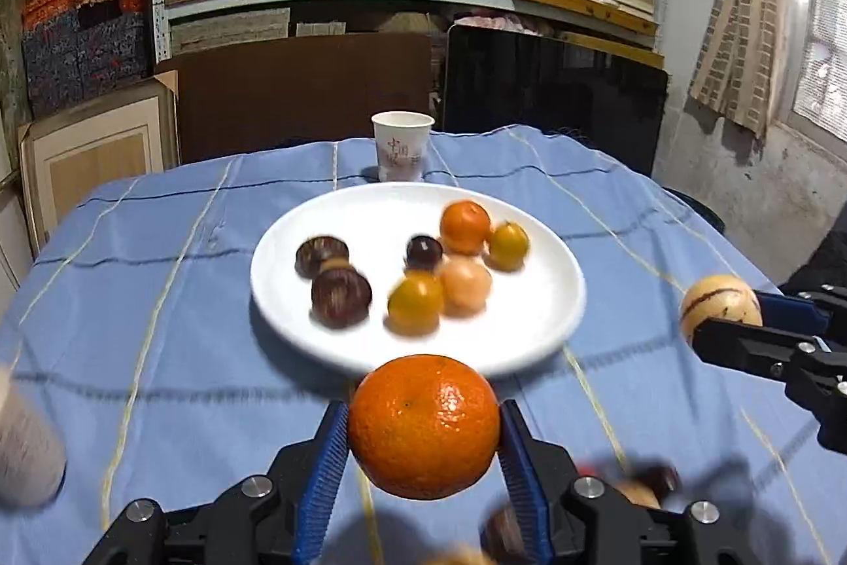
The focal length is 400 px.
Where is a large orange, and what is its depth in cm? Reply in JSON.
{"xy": [425, 416], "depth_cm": 10.4}
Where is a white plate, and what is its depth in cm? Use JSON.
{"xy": [534, 309], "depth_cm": 30.4}
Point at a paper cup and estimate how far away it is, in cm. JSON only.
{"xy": [403, 132], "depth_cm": 41.7}
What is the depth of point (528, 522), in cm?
7.7
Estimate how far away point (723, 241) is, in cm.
42.3
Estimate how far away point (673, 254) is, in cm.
37.1
